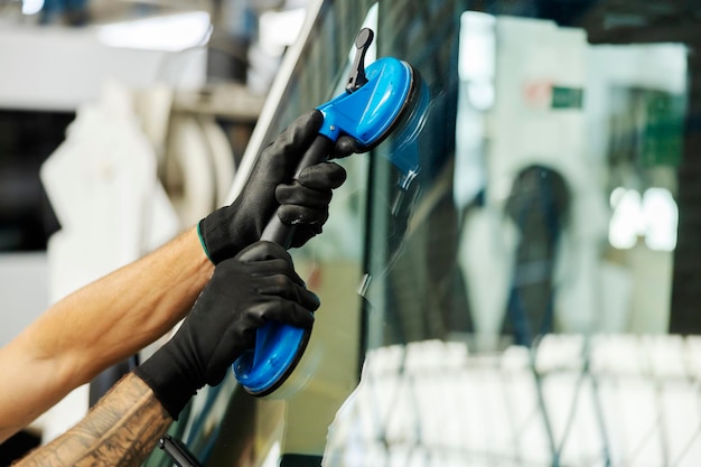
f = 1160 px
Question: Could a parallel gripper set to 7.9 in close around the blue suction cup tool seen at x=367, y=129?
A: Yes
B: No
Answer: A

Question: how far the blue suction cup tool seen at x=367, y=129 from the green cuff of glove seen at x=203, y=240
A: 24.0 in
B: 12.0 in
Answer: B

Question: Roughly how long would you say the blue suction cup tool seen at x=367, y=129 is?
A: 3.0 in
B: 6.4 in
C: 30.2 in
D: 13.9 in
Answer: D

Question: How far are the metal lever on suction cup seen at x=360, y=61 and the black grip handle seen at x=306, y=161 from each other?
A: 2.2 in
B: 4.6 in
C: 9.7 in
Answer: B

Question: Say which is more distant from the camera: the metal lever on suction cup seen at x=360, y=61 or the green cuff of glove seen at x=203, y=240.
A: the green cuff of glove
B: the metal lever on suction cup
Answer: A

